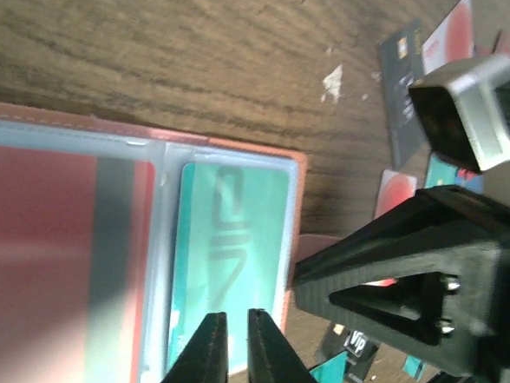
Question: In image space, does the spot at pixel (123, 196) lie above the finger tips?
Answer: Yep.

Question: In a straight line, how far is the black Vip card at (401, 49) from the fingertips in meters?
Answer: 0.203 m.

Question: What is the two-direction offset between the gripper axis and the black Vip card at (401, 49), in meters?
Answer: Right: 0.102 m, then up: 0.073 m.

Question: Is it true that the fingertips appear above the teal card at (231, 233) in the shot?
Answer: Nope.

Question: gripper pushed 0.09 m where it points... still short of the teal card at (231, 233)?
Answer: Nope.

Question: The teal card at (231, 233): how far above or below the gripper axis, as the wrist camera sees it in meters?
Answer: Up: 0.005 m.

